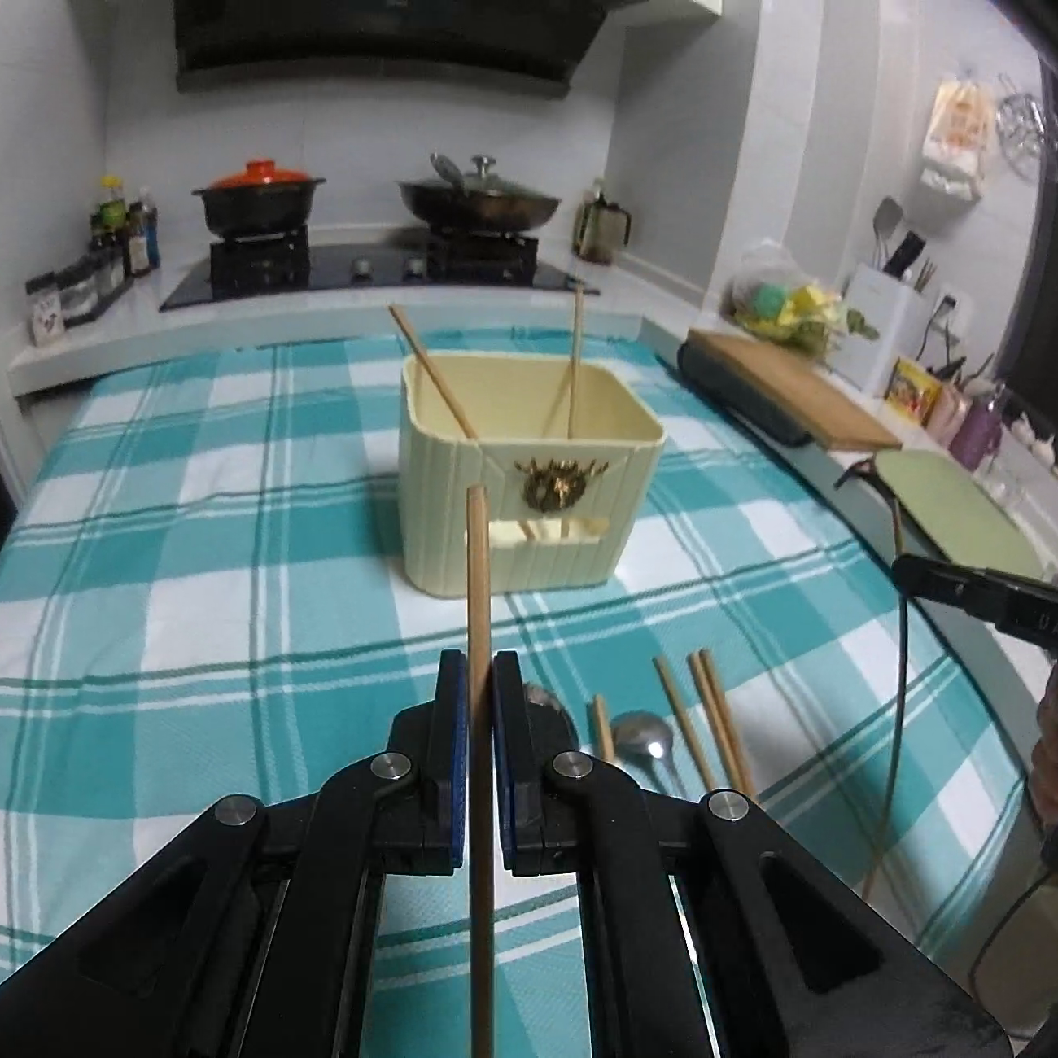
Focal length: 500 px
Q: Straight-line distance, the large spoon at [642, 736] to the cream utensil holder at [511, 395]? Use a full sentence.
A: Measured in 3D, the distance from the large spoon at [642, 736] to the cream utensil holder at [511, 395] is 10.3 inches.
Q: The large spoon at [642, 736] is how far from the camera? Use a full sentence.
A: From the look of it, the large spoon at [642, 736] is 10.1 inches from the camera.
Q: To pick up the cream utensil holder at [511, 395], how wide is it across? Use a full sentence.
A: To fit around the cream utensil holder at [511, 395], the fingers should spread 6.1 inches.
